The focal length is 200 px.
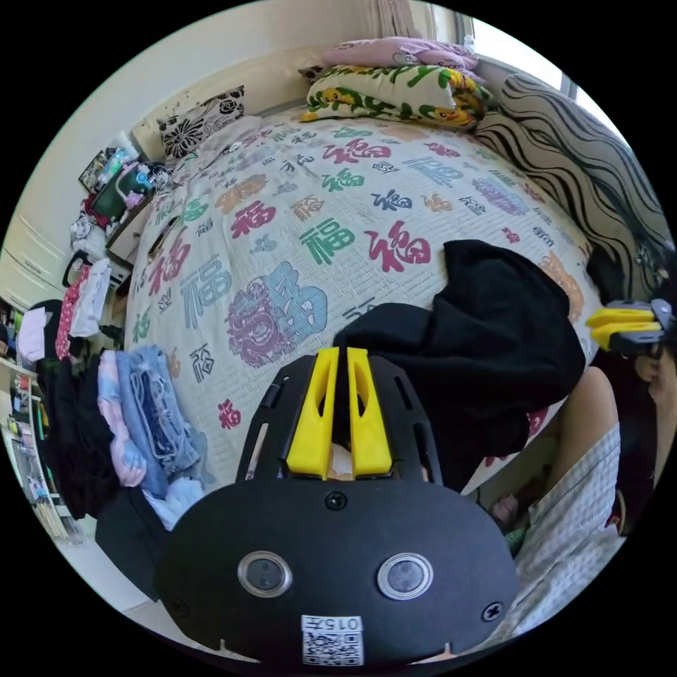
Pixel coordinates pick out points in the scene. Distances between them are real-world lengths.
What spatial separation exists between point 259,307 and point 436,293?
1.100 ft

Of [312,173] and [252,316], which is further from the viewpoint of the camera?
[312,173]

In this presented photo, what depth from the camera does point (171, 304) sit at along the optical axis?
0.411m

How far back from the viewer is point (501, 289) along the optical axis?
0.965 ft

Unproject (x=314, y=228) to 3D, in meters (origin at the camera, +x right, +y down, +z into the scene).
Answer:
(-0.061, -0.261, 0.394)

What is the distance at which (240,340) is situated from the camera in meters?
0.352

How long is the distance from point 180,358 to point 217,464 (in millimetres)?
248

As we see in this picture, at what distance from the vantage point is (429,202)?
14.92 inches

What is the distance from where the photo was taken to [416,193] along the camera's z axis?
1.282 feet

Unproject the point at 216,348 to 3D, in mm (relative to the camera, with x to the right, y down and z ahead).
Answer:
(-257, 4, 355)

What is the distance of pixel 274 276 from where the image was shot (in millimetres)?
377

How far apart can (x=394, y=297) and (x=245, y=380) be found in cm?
30.8

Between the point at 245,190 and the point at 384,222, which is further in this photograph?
the point at 245,190

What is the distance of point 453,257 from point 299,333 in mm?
325

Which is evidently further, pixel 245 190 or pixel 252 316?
pixel 245 190

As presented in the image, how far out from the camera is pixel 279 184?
0.466 m

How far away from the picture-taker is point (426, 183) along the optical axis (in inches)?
15.73

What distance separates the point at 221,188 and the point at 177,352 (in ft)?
2.160

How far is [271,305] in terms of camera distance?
0.360 meters

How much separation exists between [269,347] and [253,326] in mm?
57

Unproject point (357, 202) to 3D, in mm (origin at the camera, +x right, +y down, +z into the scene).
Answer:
(36, -344, 399)
